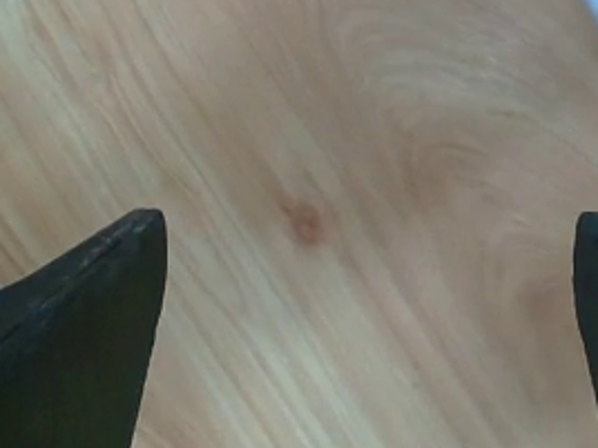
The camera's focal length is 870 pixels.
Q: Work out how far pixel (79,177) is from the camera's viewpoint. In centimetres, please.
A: 31.4
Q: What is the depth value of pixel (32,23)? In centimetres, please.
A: 31.7
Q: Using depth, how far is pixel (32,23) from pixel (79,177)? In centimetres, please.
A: 5.9
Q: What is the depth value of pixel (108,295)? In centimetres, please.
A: 12.3
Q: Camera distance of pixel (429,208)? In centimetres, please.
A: 27.0
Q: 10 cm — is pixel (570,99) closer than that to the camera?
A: nope
